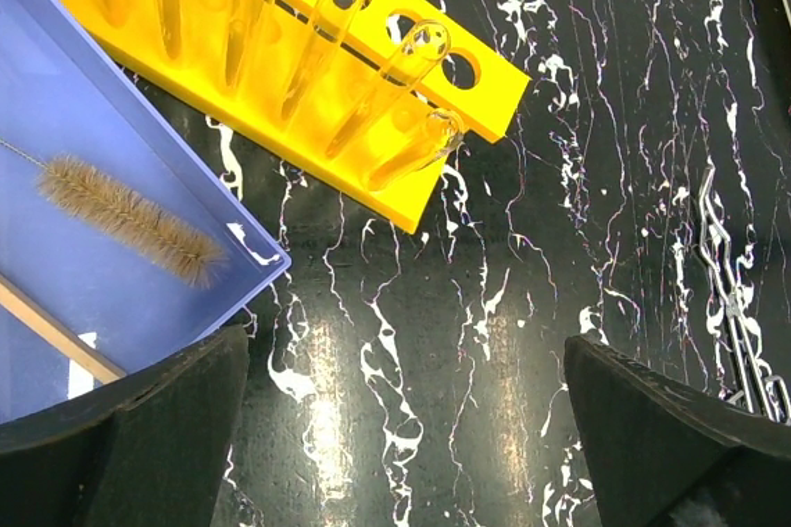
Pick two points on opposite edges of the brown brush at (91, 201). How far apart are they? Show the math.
True size ≈ 2.6 cm
Opposite edges: (82, 219), (107, 174)
Size in pixels = √((107 − 82)² + (219 − 174)²) = 51 px
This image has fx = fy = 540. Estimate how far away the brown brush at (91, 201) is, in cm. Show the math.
Distance = focal length × true size ÷ size in pixels = 540 × 2.6 ÷ 51 = 27.5 cm
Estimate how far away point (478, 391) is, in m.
0.356
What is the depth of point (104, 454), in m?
0.079
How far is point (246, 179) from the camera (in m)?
0.311
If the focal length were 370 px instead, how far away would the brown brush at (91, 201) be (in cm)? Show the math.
Distance = focal length × true size ÷ size in pixels = 370 × 2.6 ÷ 51 = 18.9 cm
